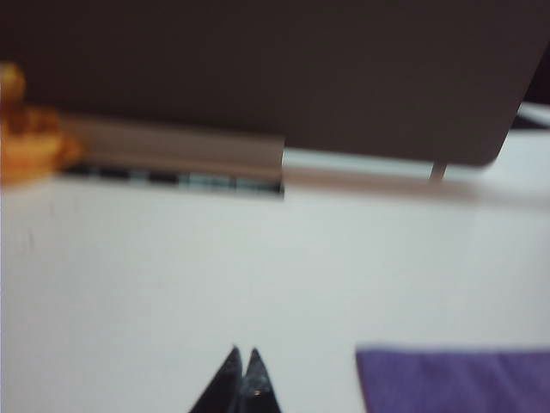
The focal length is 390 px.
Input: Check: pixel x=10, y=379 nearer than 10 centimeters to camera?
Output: no
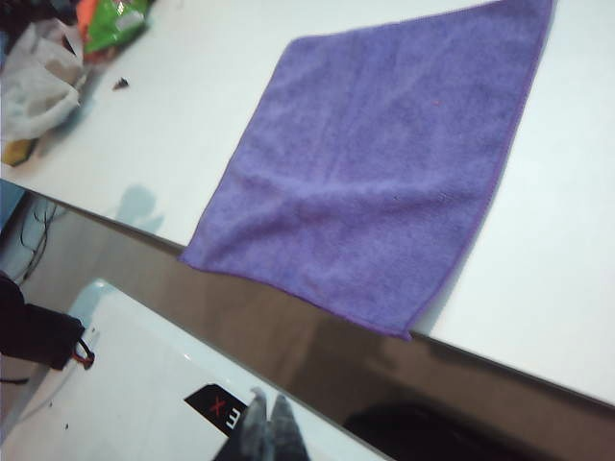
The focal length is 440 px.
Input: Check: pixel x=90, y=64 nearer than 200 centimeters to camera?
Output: yes
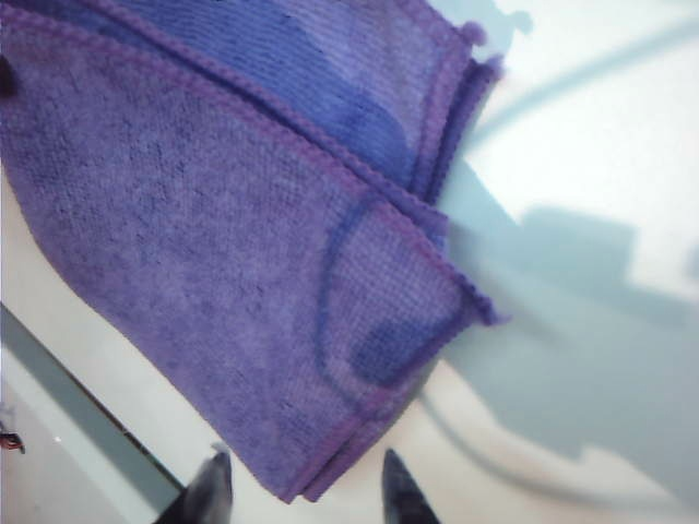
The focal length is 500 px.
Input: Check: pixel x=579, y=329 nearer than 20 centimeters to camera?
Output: yes
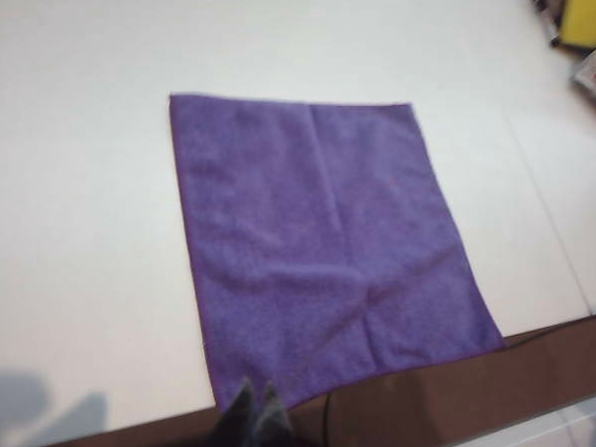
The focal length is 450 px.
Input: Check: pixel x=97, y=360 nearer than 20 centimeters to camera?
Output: no
